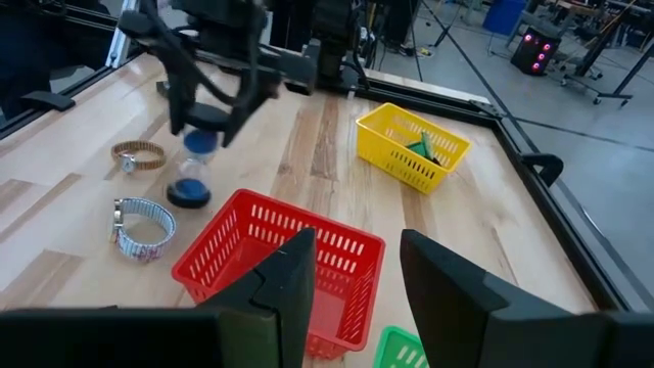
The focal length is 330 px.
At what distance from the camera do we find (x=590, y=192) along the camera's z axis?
2.343 metres

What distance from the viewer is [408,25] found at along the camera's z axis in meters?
3.557

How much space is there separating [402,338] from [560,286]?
26.9 cm

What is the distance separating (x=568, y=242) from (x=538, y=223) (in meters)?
0.046

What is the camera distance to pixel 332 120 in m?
0.590

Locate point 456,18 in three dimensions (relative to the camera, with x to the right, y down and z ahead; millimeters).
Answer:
(2014, -2646, 5202)

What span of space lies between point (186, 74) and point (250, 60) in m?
0.061

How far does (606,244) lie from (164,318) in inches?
98.27

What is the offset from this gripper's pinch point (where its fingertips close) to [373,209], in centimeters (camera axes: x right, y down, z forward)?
(4.8, 1.0, 32.2)

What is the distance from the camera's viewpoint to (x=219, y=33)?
295mm

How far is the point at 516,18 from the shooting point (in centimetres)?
474.4

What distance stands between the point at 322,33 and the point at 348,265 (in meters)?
0.459

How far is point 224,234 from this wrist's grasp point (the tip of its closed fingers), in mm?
226

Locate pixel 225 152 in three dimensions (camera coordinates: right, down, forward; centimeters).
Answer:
(-14.1, -4.7, 45.5)

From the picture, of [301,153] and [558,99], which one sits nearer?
[301,153]

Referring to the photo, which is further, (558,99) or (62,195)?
(558,99)

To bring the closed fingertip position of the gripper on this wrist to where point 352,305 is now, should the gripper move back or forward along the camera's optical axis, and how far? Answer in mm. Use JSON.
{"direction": "forward", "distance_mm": 195}

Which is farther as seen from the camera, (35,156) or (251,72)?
(35,156)

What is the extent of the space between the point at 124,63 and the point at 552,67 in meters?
5.162

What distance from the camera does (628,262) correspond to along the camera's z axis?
6.027ft

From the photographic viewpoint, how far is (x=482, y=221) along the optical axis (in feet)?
1.504

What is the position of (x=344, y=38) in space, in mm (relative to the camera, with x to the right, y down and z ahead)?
(30, -275, 613)

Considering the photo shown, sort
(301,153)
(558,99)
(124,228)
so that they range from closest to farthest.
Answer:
(124,228) → (301,153) → (558,99)

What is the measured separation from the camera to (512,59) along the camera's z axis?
171.06 inches

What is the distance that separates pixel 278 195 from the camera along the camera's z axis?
41.3cm

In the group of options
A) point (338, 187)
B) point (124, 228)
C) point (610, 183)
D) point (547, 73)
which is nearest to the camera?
point (124, 228)

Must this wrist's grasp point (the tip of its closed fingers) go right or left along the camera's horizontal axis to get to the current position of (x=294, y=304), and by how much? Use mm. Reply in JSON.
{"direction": "left", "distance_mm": 18}
